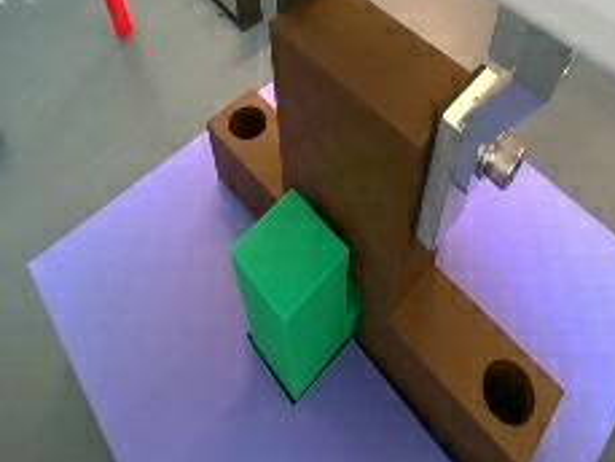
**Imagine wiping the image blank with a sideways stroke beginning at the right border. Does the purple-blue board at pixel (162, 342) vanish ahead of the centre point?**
no

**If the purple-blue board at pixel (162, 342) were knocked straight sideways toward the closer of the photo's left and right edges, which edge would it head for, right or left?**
left

